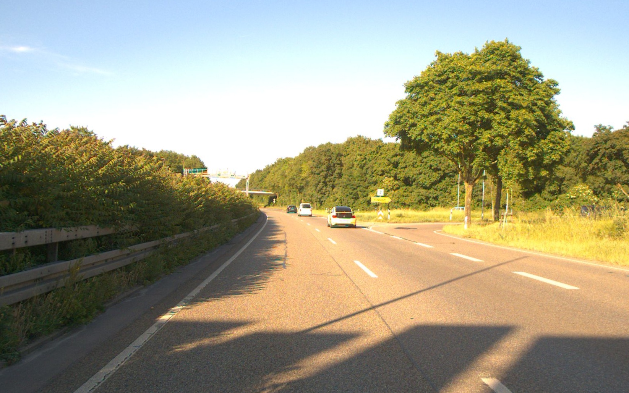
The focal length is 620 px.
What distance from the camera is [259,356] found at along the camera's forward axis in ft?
20.8

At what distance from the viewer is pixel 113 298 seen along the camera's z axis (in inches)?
377

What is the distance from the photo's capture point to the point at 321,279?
43.5 ft

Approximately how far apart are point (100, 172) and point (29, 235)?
2.28 metres

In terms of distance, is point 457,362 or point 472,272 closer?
point 457,362

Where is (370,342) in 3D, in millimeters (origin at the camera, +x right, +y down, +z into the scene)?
(656, 1628, 7206)

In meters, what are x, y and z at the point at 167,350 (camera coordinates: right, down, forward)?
(-1.58, 1.58, 6.65)

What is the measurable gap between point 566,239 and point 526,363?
73.4ft

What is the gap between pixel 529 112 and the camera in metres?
42.4

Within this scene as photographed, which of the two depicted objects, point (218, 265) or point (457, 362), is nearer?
point (457, 362)

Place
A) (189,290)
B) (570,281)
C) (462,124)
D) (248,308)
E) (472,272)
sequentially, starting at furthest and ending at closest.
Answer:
(462,124)
(472,272)
(570,281)
(189,290)
(248,308)

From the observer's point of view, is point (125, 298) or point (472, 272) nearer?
point (125, 298)

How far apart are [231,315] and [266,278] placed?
14.5ft

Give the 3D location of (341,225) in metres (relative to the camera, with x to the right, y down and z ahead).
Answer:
(1.81, 1.90, 42.18)

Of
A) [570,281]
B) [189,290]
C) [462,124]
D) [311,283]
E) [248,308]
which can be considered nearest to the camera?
[248,308]

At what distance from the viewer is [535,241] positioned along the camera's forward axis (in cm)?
2711

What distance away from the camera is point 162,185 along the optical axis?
1374 cm

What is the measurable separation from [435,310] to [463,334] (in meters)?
1.78

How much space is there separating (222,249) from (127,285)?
11.6 metres

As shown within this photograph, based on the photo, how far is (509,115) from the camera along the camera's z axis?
4070 cm

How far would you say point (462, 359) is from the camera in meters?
6.39

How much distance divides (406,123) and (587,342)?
37.2 m

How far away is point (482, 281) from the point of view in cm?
1304
